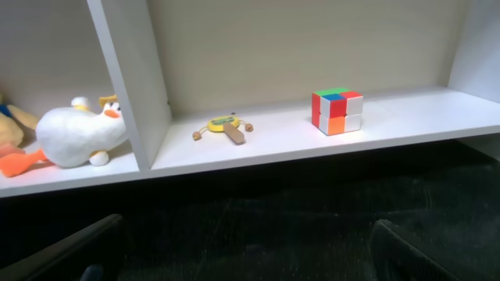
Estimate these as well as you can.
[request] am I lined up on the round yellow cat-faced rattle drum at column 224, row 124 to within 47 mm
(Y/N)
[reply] N
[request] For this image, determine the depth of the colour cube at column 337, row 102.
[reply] The depth is 329 mm.
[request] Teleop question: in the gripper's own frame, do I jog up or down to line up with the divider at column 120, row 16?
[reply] In the end effector's frame, pointing straight at the divider at column 120, row 16 requires the gripper to move up.
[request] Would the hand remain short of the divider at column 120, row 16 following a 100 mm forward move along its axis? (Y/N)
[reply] Y
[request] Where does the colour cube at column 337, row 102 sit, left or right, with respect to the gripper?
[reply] The answer is right.
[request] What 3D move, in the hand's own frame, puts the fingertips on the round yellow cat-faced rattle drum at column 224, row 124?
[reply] Move the gripper 44 mm left, 93 mm down and 297 mm forward.
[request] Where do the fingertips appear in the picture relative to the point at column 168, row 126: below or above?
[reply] The fingertips appear below the point at column 168, row 126 in the picture.
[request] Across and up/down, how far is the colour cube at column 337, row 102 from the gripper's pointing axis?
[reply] The sideways and vertical offset from the gripper's axis to the colour cube at column 337, row 102 is 110 mm right and 36 mm down.
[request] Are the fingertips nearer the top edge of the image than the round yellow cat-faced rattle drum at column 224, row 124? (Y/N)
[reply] N.
